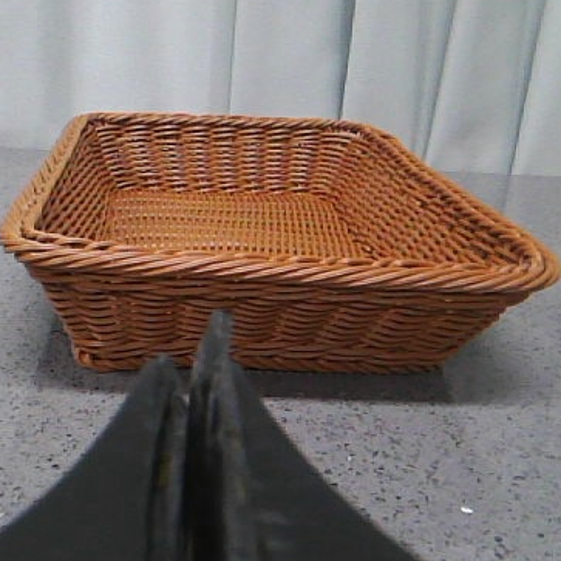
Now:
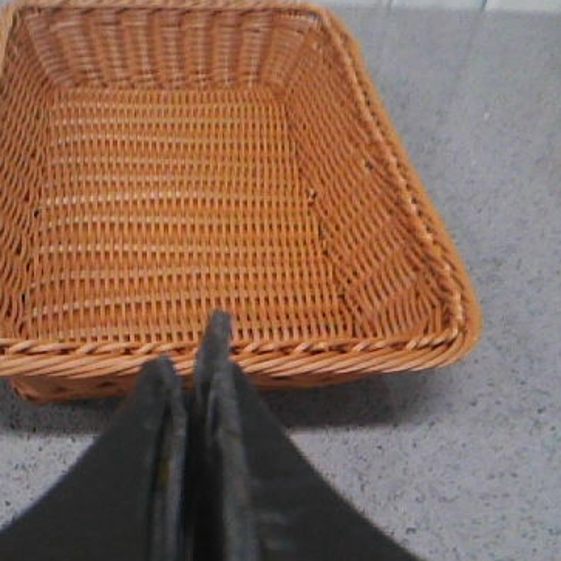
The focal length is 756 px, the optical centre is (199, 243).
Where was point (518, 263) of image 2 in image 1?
out of view
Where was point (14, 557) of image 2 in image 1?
on the gripper
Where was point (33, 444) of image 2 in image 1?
[95, 398]
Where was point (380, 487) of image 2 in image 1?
[478, 446]
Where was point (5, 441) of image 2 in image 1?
[66, 394]
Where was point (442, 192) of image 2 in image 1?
hidden
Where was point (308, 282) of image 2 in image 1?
hidden
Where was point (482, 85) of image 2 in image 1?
[521, 211]
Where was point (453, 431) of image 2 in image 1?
[550, 412]
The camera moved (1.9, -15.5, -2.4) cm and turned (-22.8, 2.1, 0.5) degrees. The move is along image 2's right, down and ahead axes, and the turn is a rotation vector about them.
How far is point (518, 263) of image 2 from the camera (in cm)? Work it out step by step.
Match in image 1: out of view, so can't triangulate
Depth: about 46.3 cm
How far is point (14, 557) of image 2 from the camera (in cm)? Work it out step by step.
Match in image 1: it moves with the camera, so can't triangulate
Depth: about 6.5 cm
